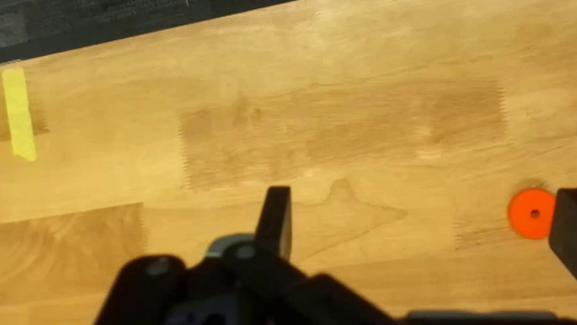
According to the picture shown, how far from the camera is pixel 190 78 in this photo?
44.1 centimetres

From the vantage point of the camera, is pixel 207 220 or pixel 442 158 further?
pixel 207 220

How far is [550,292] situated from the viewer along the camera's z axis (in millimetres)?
362

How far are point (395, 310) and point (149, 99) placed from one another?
283 millimetres

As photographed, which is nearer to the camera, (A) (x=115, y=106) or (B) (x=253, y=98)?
(B) (x=253, y=98)

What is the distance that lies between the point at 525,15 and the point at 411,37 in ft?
0.289

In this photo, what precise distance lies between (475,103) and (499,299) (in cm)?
15.5

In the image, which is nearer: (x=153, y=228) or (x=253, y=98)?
(x=253, y=98)

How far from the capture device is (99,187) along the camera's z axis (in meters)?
0.470

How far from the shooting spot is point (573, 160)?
1.164 ft

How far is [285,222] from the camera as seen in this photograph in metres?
0.133

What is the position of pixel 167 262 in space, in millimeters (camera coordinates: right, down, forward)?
(-27, 22, 112)

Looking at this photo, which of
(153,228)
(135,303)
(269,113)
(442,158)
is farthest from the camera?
(153,228)

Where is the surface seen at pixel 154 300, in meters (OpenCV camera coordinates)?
(-0.026, 0.027, 0.100)

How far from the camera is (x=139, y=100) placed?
0.456 meters

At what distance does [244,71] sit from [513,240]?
10.27 inches

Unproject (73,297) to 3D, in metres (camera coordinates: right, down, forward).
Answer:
(-0.201, 0.126, 0.482)

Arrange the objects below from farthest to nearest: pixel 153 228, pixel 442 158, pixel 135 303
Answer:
pixel 153 228 > pixel 442 158 > pixel 135 303

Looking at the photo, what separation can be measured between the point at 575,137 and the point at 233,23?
29.4 centimetres

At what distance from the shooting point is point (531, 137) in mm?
363

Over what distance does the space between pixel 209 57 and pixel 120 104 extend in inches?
3.80

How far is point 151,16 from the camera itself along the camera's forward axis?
4.243 feet

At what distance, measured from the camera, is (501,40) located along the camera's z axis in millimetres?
366
